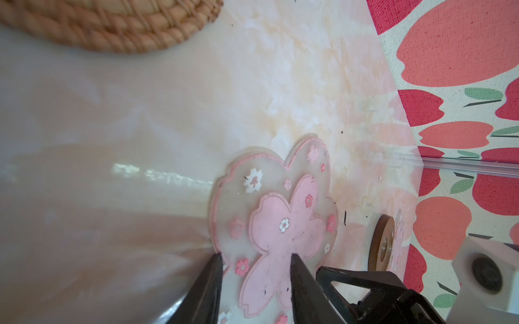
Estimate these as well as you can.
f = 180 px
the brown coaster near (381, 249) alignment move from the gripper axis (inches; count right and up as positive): (8.3, -7.0)
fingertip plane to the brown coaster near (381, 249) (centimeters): 14.6
